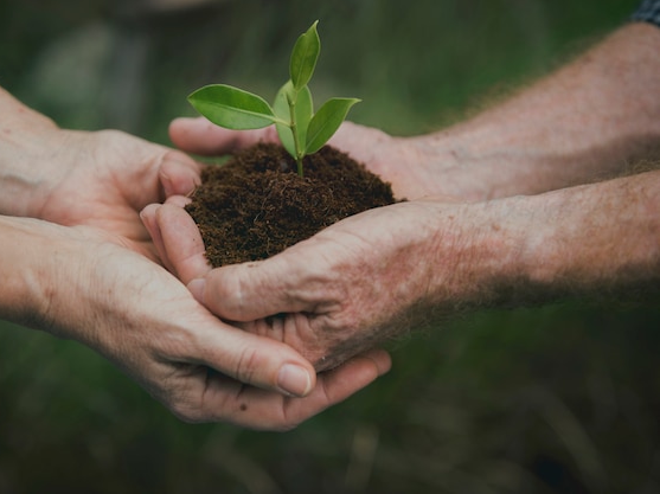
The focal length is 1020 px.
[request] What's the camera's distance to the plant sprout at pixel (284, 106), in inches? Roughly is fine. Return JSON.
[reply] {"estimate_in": 21}
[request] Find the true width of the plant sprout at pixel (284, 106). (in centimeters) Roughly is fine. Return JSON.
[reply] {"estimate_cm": 8}
